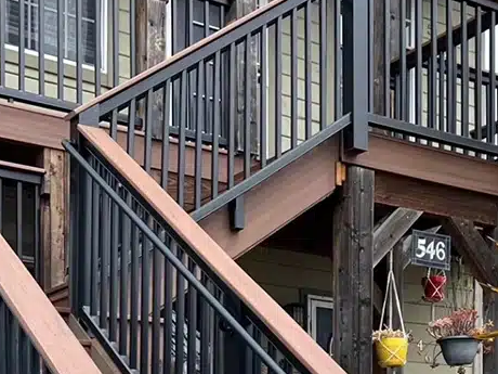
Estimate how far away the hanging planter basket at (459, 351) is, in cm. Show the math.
Opposite edges: (437, 344), (480, 344)
True span ≈ 29.6 cm
Apparent span = 480 − 437 = 43 px
Focal length ≈ 1160 px
Depth = focal length × true span ÷ apparent span = 1160 × 29.6 ÷ 43 = 798.5 cm
